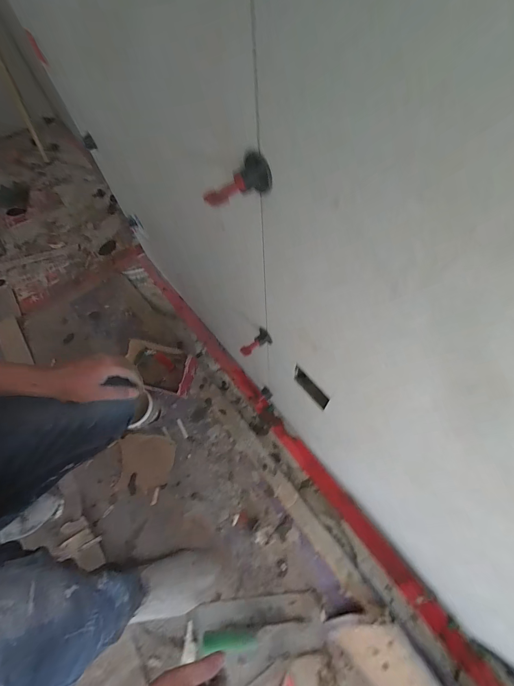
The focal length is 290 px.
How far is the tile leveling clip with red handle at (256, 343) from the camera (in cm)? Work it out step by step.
Endpoints: (267, 330), (243, 356)
Real size ≈ 5.5 cm
Size in pixels = √((267 - 243)² + (356 - 330)²) = 35 px
Depth = focal length × real size / size in pixels = 290 × 5.5 / 35 = 45.6 cm
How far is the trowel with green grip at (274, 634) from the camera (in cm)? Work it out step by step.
Endpoints: (199, 650), (322, 627)
Real size ≈ 24.6 cm
Size in pixels = √((322 - 199)² + (650 - 627)²) = 125 px
Depth = focal length × real size / size in pixels = 290 × 24.6 / 125 = 57.1 cm
